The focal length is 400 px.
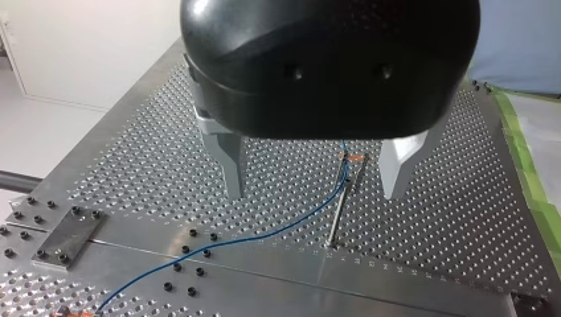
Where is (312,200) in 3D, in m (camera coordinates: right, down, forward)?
(0.045, 0.047, 0.653)

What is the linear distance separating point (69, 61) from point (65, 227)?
4.899 feet

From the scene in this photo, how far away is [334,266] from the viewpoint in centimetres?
55.8

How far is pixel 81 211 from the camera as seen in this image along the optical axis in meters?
0.576

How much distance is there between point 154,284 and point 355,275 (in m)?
0.264

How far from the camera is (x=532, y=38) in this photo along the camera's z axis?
3.289ft

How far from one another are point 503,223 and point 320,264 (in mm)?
326

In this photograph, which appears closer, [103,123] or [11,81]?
[103,123]

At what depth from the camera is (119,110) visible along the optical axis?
2.574 ft

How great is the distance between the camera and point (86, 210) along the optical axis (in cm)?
58.0

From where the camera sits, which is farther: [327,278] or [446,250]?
[446,250]

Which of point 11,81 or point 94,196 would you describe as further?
point 11,81

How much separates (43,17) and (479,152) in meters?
1.728

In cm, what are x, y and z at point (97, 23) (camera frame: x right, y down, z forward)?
(-76.0, -60.0, 163.4)

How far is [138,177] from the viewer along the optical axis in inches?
25.57

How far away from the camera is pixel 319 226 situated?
61.1cm

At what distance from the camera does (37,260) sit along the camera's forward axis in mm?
508

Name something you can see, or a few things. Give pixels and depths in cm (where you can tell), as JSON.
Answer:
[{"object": "post", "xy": [339, 214], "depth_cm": 54.8}, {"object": "orange clip", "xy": [351, 159]}]
